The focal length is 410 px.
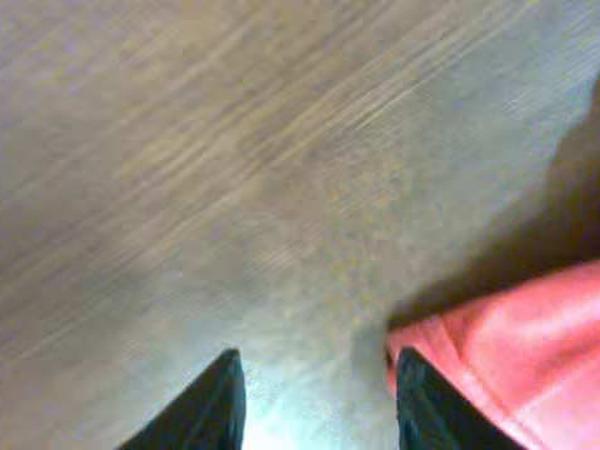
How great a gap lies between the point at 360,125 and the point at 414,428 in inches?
3.29

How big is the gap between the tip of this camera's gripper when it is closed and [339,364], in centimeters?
4.8

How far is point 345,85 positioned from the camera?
12.1 cm

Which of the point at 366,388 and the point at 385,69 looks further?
the point at 366,388

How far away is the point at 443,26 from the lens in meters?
0.116

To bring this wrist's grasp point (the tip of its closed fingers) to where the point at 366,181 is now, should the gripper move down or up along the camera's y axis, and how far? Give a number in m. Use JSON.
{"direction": "up", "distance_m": 0.047}

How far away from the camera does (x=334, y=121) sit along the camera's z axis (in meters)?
0.124

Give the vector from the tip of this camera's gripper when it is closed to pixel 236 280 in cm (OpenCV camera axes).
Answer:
(-2.5, -1.6, 4.0)

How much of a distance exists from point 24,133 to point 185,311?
2.94 inches

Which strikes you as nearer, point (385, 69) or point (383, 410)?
point (385, 69)

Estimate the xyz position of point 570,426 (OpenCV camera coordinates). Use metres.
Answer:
(0.090, 0.067, 0.128)

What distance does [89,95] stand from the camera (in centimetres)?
12.6

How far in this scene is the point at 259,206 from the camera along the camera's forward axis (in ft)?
0.426

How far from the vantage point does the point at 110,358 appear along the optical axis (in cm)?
14.3

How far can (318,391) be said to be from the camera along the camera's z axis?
142 millimetres

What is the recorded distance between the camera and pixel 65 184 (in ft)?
0.433

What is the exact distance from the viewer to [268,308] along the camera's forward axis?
13.7cm

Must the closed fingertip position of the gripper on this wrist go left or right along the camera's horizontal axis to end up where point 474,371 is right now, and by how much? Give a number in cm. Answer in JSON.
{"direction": "right", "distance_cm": 5.0}

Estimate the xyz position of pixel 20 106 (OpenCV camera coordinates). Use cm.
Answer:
(-8.5, -3.6, 12.8)

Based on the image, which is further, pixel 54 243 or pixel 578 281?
pixel 54 243

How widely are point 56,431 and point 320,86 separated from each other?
15.2cm

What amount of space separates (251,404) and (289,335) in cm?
3.0

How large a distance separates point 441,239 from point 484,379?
4.6 centimetres

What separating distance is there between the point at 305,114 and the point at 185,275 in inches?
2.56

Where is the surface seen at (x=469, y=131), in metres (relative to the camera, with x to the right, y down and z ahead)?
(0.052, -0.029, 0.122)
